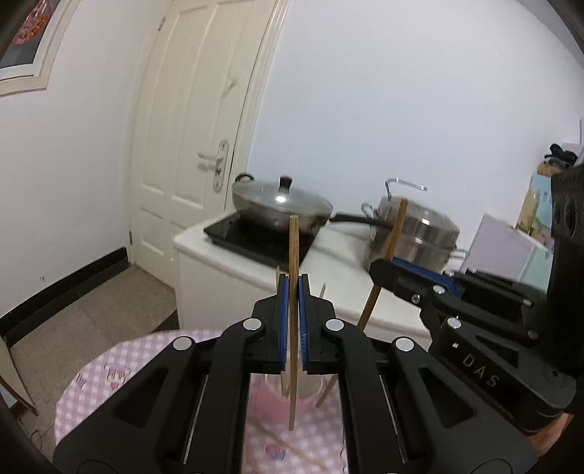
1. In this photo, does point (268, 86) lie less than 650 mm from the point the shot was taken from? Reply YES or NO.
NO
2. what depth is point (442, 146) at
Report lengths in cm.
around 72.2 cm
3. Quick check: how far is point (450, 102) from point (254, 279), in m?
around 0.976 m
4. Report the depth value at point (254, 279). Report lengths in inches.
around 20.3 in
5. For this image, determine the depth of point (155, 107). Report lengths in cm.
around 101.2 cm
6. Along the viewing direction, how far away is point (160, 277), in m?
around 1.382 m
